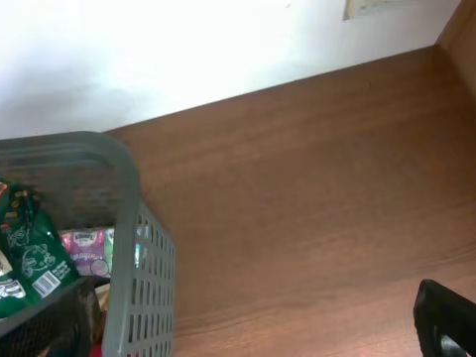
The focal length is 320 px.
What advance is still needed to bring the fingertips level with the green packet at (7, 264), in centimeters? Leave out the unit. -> 22.1
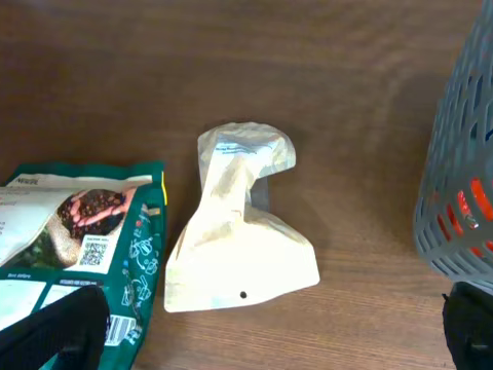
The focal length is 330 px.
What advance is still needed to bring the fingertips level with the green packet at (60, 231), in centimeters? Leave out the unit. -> 18.2
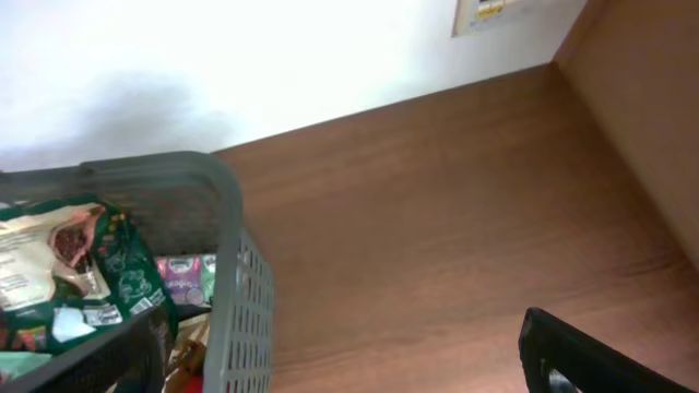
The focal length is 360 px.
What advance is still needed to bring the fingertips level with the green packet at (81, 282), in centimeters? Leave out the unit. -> 24.5
